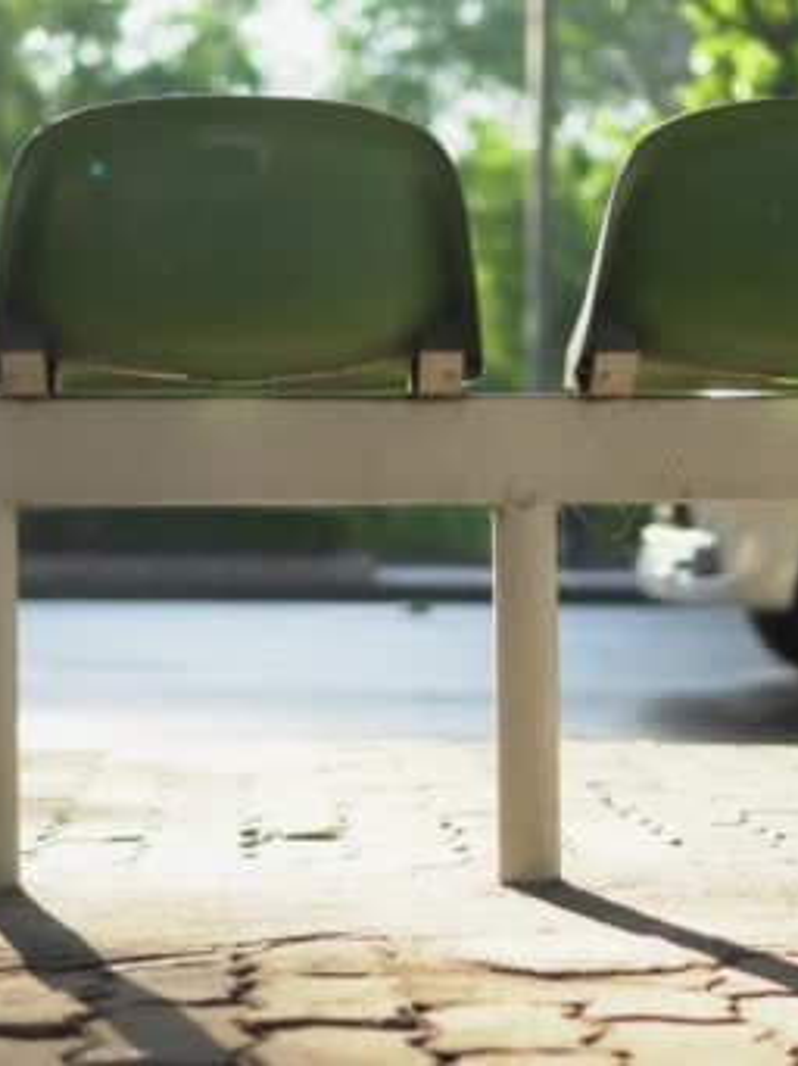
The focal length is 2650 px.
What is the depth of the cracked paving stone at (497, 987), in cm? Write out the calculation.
Edges: (402, 984), (594, 984)
True size ~ 23.2 cm
Size in pixels = 594 - 402 = 192 px
Depth = focal length * true size / size in pixels = 2650 * 23.2 / 192 = 320.2 cm
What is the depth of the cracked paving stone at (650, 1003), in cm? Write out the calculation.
Edges: (585, 1003), (731, 1005)
True size ~ 17.2 cm
Size in pixels = sqrt((731 - 585)**2 + (1005 - 1003)**2) = 146 px
Depth = focal length * true size / size in pixels = 2650 * 17.2 / 146 = 312.2 cm
